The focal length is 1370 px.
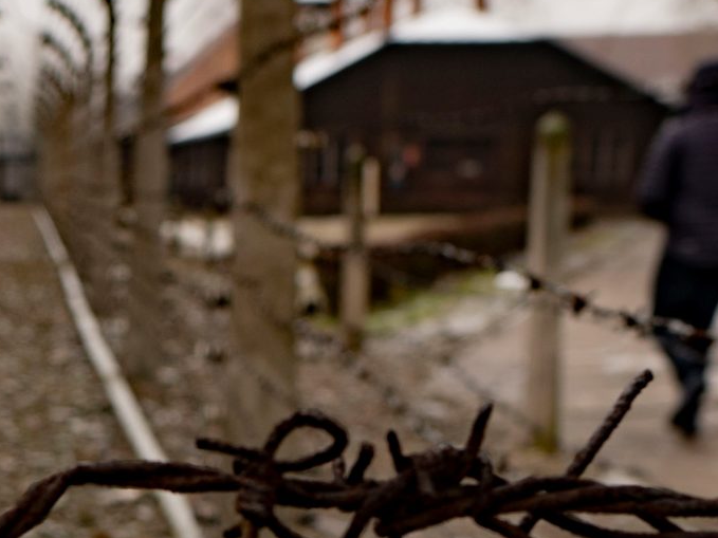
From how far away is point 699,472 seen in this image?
662 cm

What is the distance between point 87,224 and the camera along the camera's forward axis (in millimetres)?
12598

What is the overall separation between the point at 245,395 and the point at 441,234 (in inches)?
523

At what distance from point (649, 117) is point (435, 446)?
40615 mm

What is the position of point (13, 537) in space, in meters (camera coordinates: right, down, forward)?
(-0.27, 0.21, 1.06)

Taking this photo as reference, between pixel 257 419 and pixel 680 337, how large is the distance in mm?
1902

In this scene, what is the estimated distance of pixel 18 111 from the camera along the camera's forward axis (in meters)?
61.1

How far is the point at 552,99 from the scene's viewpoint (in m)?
3.76

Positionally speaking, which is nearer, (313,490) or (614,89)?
(313,490)

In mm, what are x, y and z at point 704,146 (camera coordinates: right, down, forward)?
(1519, -554, 7105)

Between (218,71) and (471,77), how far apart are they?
14078mm

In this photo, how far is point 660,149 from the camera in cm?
726

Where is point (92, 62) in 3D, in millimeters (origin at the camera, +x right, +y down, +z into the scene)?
(-2134, -1683, 11089)

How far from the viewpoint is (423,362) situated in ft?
34.7

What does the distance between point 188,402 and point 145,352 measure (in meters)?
0.39

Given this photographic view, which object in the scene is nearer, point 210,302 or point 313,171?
point 210,302

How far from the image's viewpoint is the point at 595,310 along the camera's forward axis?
2.85 metres

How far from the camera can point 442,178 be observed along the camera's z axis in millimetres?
39006

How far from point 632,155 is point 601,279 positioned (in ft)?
73.0

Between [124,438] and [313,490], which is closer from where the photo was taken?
[313,490]

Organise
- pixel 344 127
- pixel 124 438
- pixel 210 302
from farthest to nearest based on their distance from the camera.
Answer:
pixel 344 127 > pixel 124 438 > pixel 210 302

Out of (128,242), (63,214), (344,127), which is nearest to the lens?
(128,242)

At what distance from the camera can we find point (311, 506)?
3.61 feet
